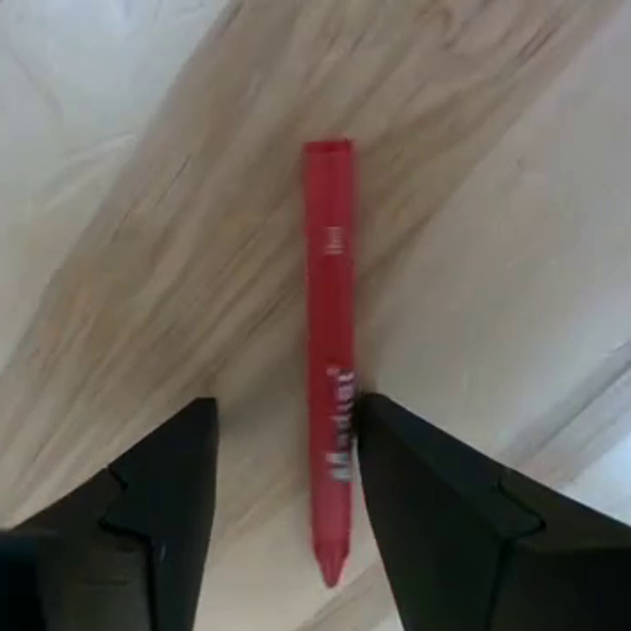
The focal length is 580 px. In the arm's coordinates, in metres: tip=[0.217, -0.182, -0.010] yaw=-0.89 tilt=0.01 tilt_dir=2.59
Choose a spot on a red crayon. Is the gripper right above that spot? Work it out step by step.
Red crayon: pixel (328, 355)
Spot straight below the gripper: (290, 417)
Offset right in the picture ≈ 0.005 m
Offset up in the picture ≈ 0.016 m
Picture right, in the arm's axes = (cos(yaw), sin(yaw)) = (cos(-0.89), sin(-0.89)) = (0.629, -0.777)
Picture up, in the arm's axes = (-sin(yaw), cos(yaw)) = (0.777, 0.629)
Move = offset right · picture right + offset up · picture up = 0.005 · (0.629, -0.777) + 0.016 · (0.777, 0.629) = (0.016, 0.006) m
Target = tip + move = (0.217, -0.182) + (0.016, 0.006) = (0.233, -0.176) m
Length of the move = √(0.016² + 0.006²) = 0.017 m
Lined up (within 0.02 m)? 0.017 < 0.02, so yes
